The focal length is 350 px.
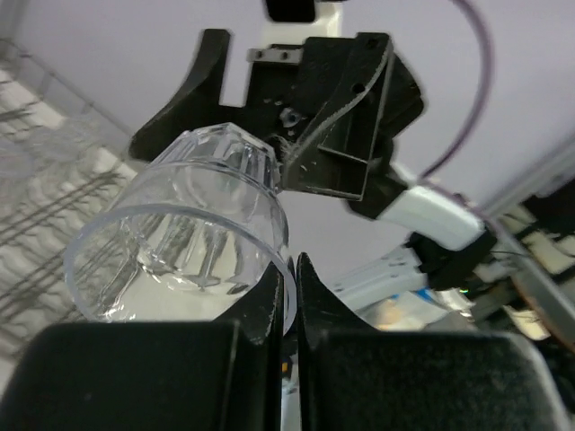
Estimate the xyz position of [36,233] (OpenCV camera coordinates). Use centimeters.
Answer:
(-37.6, 2.5, 51.0)

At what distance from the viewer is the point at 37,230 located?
51.4cm

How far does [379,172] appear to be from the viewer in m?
0.346

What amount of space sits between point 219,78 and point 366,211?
0.201 m

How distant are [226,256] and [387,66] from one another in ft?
0.482

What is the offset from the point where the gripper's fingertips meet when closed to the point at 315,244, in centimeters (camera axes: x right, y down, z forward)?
(5.9, 5.0, 72.7)

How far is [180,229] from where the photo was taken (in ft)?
0.514

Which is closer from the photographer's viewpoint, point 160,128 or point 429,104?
point 160,128

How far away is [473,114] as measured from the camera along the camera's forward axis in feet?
2.277

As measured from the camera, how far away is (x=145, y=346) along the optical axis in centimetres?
3.3

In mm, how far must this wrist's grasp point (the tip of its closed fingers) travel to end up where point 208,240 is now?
38

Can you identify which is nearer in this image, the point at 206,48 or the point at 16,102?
the point at 206,48

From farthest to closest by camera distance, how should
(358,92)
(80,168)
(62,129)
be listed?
1. (80,168)
2. (62,129)
3. (358,92)

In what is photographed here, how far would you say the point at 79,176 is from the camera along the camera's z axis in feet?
2.080

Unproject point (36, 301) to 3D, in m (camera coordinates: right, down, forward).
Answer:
(-0.328, 0.108, 0.445)

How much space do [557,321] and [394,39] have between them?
2.503ft

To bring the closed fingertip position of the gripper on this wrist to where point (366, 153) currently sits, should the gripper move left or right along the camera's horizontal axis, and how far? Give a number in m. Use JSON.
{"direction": "right", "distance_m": 0.046}

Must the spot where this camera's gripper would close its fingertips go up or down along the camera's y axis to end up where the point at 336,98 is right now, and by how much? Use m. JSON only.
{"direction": "up", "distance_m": 0.083}

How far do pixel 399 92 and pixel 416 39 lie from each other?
44.6 cm

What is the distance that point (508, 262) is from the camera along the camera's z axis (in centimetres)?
91.3

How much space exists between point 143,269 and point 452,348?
0.483ft

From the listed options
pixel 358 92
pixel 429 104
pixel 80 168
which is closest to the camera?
pixel 358 92

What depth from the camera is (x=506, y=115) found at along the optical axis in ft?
2.254

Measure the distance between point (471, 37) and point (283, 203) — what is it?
0.496 meters

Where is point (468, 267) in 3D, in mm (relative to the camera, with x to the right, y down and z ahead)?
(253, 72, 504)

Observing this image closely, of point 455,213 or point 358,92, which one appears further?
point 455,213

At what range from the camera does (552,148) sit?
707 mm
